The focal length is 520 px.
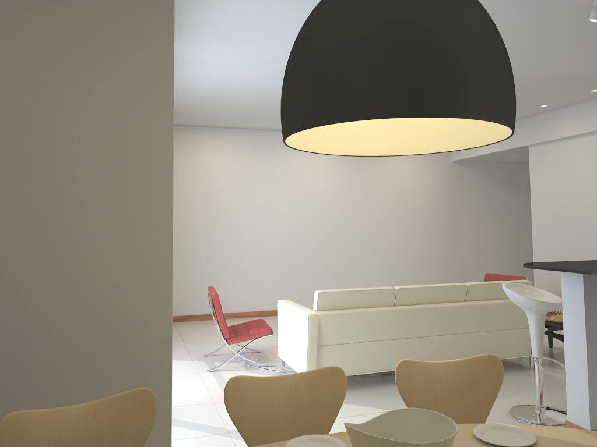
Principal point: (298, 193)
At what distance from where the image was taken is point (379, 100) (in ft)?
3.52

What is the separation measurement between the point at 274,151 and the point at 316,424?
23.2 feet

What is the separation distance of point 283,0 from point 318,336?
2.78 metres

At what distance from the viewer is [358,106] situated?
1088mm

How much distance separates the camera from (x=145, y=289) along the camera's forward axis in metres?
2.60

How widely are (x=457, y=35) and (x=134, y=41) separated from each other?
202cm

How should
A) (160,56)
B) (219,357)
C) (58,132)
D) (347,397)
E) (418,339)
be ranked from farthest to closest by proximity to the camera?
1. (219,357)
2. (418,339)
3. (347,397)
4. (160,56)
5. (58,132)

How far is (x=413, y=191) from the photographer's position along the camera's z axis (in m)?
9.76

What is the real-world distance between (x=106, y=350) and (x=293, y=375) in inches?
38.9

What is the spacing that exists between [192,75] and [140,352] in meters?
3.86

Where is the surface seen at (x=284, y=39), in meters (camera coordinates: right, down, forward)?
(-0.13, -1.40, 4.69)

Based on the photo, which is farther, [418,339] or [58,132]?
[418,339]

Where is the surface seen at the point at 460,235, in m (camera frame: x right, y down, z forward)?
(3.14, 0.82, 10.02)

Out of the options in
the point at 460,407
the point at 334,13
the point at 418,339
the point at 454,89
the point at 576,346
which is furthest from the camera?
the point at 418,339

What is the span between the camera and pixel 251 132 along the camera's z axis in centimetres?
885

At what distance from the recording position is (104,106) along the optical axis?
260 centimetres

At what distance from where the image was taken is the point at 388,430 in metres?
1.42

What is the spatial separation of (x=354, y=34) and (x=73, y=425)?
1586 mm

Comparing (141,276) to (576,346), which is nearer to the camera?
(141,276)

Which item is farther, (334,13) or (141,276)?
(141,276)

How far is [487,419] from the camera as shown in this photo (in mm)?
3957

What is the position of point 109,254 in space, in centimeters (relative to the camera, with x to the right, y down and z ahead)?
(-93, 30, 256)

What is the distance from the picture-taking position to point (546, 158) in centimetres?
791
